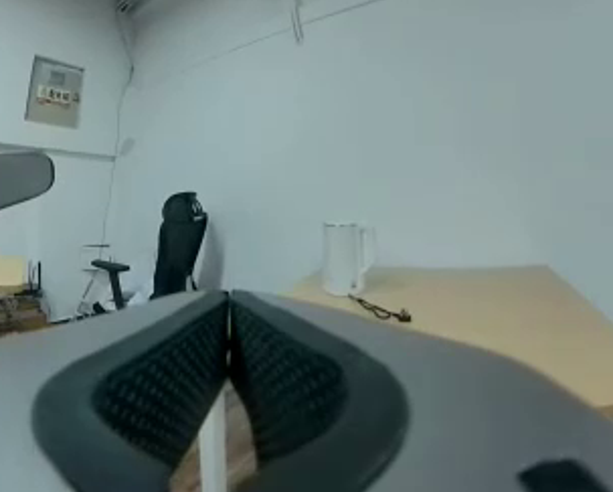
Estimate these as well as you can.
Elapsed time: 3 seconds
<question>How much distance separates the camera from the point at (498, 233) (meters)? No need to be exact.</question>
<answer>1.3 meters</answer>
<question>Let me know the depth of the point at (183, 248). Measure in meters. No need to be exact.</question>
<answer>1.6 meters</answer>
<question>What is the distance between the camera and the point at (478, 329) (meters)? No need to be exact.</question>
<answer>0.8 meters</answer>
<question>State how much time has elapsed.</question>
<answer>3 seconds</answer>
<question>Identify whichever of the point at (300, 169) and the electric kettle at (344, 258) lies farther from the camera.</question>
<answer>the point at (300, 169)</answer>
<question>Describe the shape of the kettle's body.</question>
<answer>The kettle's body is a tall, upright cylinder.</answer>
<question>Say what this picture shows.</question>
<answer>A gripper's two dark, textured fingers are in front of a light wooden table holding a white kettle, with a black chair and a pale wall behind.</answer>
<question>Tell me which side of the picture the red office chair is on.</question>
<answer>The chair is black, and it's on the left.</answer>
